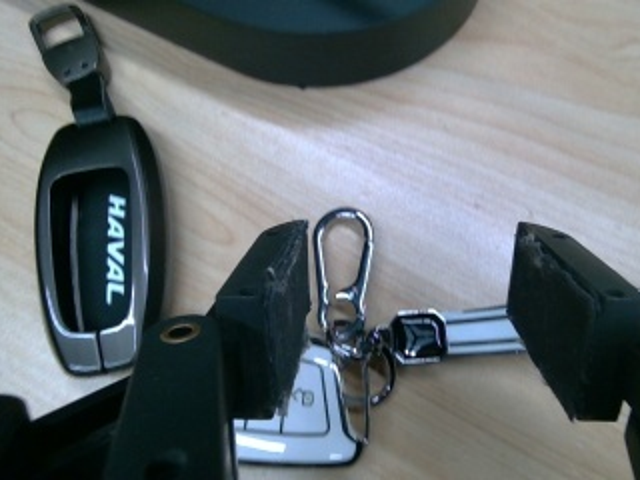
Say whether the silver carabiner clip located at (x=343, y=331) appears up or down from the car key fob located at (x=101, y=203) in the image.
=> Down.
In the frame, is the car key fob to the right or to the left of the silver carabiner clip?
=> Left.
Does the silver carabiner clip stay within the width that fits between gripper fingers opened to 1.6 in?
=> Yes.
